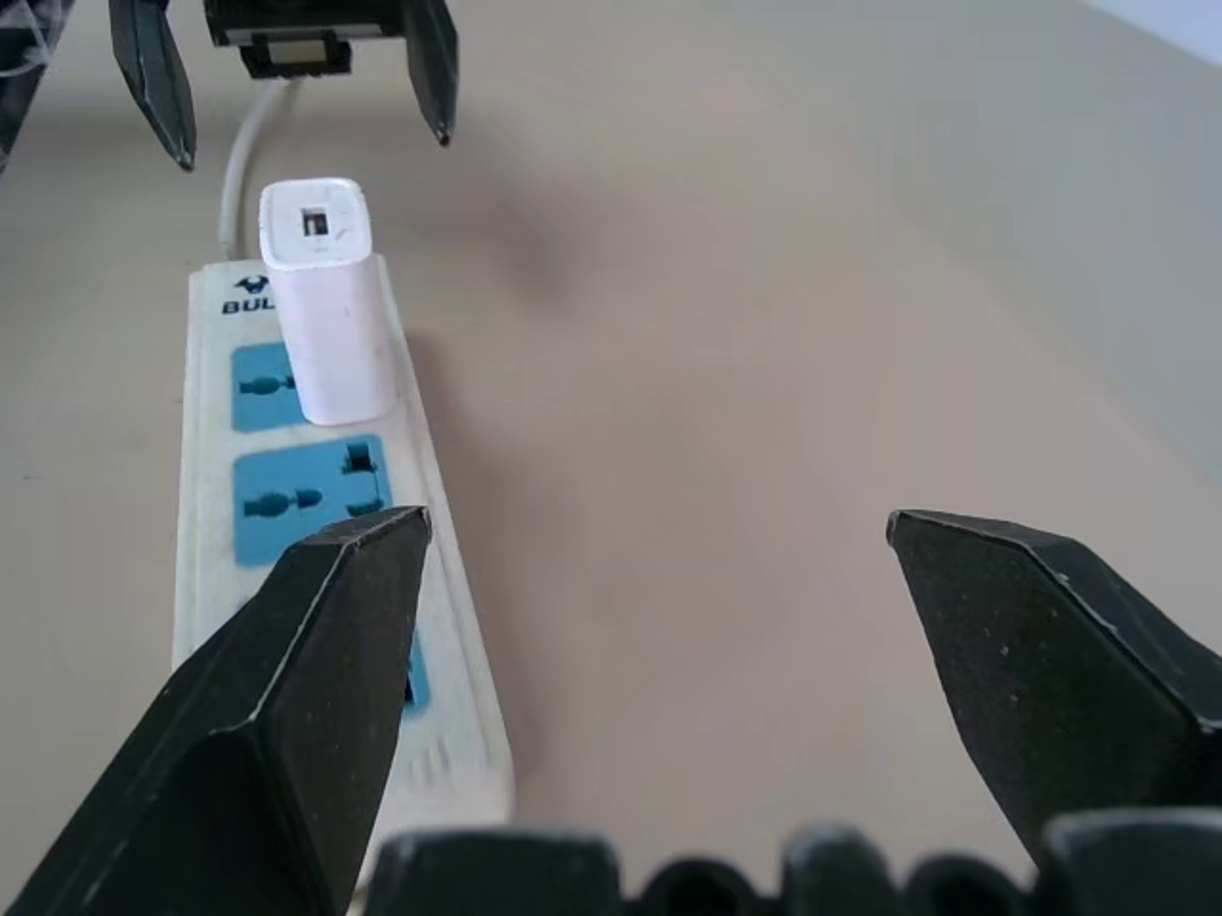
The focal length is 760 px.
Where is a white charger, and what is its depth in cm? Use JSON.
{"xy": [316, 237], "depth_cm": 17.4}
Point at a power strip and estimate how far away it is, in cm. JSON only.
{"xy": [270, 478], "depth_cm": 18.2}
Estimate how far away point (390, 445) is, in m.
0.192
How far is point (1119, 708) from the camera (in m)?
0.062
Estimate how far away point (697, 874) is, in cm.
5.3
